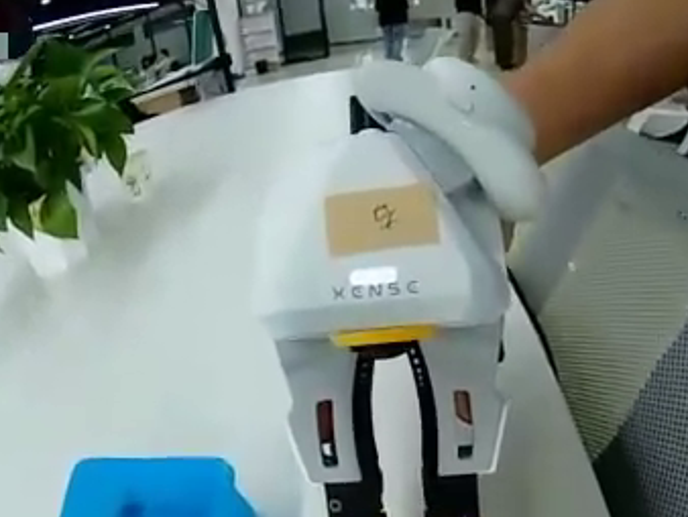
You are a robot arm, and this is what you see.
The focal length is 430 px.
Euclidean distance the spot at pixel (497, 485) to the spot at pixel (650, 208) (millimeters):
220
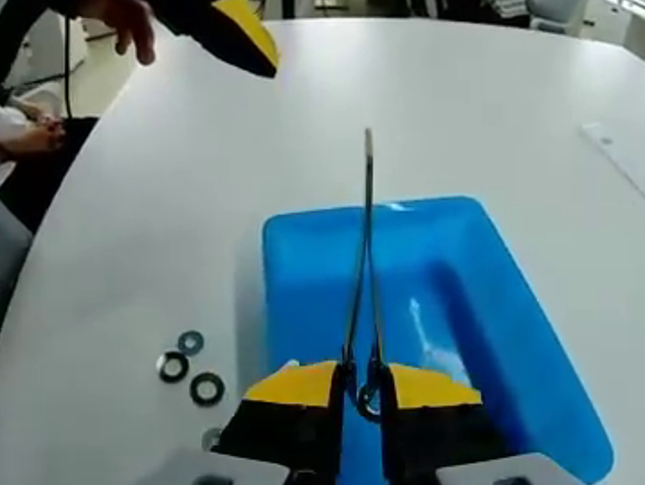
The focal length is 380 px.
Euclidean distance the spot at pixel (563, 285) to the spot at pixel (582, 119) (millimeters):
300
